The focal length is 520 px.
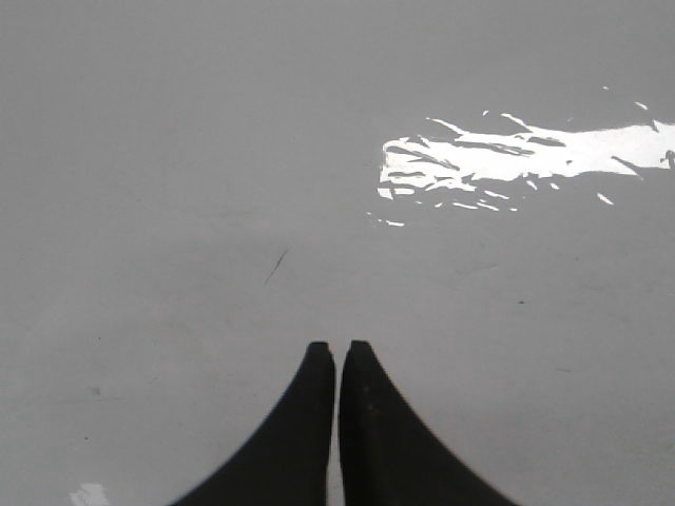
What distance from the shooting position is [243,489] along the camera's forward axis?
0.208 feet

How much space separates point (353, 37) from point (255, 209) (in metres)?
0.096

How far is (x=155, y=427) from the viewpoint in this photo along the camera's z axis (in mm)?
215

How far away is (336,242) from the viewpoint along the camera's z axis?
0.748ft

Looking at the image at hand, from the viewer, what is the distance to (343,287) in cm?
22.3

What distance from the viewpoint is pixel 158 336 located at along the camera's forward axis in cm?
22.4

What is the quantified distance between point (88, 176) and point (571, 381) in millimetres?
227

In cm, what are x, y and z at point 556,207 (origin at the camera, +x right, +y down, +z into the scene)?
(9.3, -1.1, 22.4)

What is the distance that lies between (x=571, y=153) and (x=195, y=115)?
0.561 ft

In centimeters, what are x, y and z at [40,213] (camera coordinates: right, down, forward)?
(-13.6, -0.8, 24.1)

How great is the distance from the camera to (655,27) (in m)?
0.239

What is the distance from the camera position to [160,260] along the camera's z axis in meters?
0.232

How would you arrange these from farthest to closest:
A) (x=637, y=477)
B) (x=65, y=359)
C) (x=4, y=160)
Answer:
(x=4, y=160) > (x=65, y=359) > (x=637, y=477)

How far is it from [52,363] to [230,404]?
0.262 ft

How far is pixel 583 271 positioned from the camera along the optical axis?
0.217m

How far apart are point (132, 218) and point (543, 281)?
0.182m

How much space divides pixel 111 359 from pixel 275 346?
7.1cm

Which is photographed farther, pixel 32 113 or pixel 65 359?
pixel 32 113

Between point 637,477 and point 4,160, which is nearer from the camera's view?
point 637,477

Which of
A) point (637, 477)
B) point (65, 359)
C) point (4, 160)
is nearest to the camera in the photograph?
point (637, 477)

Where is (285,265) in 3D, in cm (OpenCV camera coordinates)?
(-2.3, 1.5, 22.7)

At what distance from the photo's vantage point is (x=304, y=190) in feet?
0.769

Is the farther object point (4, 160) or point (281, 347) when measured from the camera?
point (4, 160)
